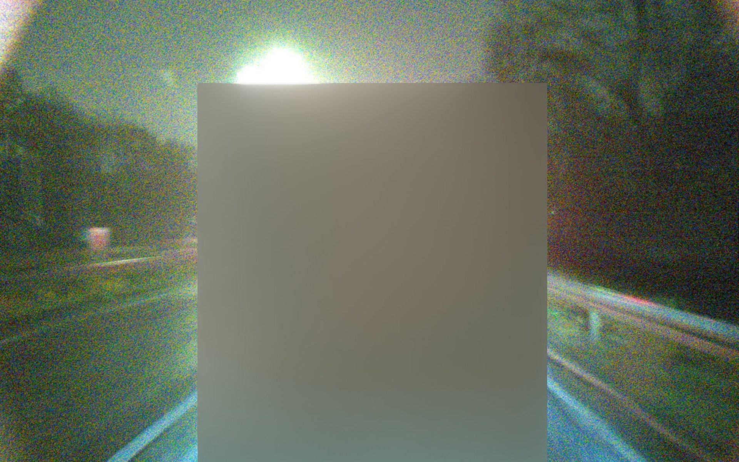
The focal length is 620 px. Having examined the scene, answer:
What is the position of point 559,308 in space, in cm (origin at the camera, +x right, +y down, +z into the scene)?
(348, 147, 1176)

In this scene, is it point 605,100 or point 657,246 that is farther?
point 605,100

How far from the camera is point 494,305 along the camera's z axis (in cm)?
1236

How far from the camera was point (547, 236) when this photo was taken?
85.0ft

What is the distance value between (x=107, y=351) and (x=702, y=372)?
22.9 feet

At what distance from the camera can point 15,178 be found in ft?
104

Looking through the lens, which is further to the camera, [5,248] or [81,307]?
[5,248]

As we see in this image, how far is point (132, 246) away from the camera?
4886 cm

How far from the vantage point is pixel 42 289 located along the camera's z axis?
486 inches

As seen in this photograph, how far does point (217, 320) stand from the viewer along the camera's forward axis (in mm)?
10459

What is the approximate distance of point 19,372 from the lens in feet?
21.8

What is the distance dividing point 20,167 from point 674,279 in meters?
31.3

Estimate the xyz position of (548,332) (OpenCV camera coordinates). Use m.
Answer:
(2.56, 1.49, 9.20)

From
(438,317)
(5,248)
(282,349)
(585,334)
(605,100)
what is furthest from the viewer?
(5,248)

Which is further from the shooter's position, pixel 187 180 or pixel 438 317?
pixel 187 180

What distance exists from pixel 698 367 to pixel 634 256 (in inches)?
279

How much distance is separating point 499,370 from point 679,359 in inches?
96.6

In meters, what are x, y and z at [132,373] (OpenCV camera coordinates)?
(-2.59, 1.49, 6.63)

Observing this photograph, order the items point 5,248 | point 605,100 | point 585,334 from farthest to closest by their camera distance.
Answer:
point 5,248, point 605,100, point 585,334

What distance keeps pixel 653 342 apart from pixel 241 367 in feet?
17.3

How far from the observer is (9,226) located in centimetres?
3155

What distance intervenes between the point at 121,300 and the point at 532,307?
8798 millimetres

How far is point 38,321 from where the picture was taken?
10.3m
